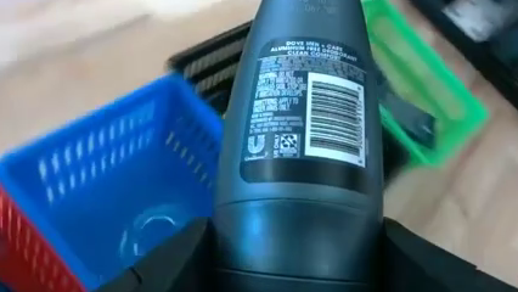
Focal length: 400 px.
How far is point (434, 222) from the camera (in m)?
0.347
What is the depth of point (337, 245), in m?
0.085
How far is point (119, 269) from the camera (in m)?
0.232
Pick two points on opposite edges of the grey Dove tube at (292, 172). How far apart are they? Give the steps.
Real size ≈ 4.0 cm
Edges: (219, 168), (381, 177)
Apparent size = √((381 − 219)² + (177 − 168)²) = 162 px
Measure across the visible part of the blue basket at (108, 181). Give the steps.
Real size ≈ 11.3 cm
Edges: (39, 229), (215, 114)
Apparent size = √((215 − 39)² + (229 − 114)²) = 210 px
